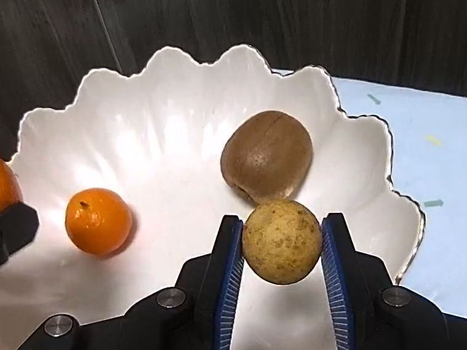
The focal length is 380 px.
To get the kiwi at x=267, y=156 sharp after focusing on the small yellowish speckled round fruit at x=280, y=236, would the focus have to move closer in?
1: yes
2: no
2
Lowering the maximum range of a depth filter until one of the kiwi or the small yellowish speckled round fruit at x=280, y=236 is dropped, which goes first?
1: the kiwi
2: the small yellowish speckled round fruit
1
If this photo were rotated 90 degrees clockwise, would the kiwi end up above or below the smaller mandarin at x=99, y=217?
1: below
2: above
1
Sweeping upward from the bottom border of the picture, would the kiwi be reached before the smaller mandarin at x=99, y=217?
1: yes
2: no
2
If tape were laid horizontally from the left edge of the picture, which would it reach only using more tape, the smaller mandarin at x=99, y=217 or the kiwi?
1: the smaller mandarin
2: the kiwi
2
